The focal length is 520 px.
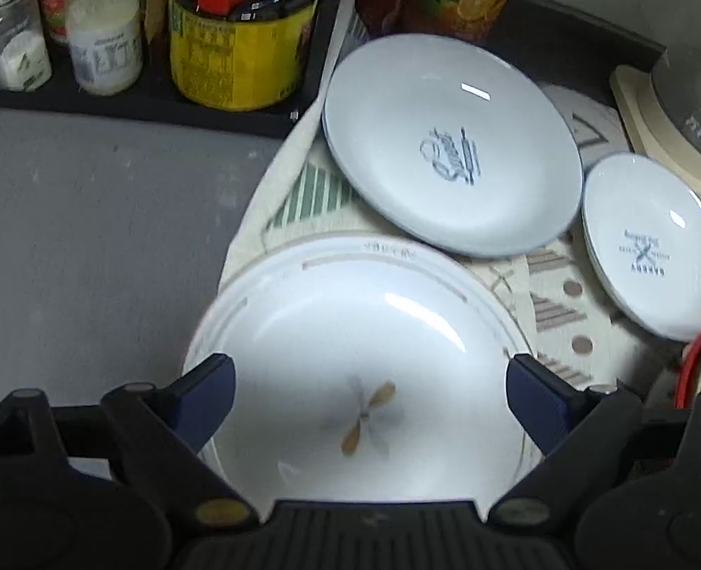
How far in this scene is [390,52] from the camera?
1.213 feet

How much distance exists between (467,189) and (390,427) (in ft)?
0.60

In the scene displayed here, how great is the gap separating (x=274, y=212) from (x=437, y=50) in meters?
0.20

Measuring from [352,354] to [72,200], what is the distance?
0.21 meters

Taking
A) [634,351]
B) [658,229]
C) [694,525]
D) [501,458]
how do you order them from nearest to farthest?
[694,525], [501,458], [634,351], [658,229]

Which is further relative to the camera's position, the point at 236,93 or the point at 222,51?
the point at 236,93

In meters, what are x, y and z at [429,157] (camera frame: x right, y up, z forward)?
(0.059, 0.094, 0.372)

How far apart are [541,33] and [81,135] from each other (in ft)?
1.44

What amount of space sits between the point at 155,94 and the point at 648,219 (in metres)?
0.42

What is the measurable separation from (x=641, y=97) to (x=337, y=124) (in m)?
0.33

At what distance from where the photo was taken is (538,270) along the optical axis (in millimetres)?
356

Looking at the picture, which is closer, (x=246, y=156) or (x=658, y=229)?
(x=246, y=156)

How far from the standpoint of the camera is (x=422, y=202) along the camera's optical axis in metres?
0.36

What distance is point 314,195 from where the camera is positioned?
34.0 centimetres

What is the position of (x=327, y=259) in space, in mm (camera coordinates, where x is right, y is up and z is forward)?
(-13, 15, 299)

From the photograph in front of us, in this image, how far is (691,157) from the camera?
399 mm

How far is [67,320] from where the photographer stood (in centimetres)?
27.7

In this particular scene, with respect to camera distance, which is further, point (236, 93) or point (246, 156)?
point (246, 156)

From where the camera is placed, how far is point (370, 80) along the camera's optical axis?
0.36 m

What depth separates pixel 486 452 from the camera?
0.927 ft

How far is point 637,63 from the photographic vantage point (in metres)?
0.48

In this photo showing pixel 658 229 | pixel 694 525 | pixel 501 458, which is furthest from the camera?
pixel 658 229

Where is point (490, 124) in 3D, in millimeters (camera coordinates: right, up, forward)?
(113, 129, 393)
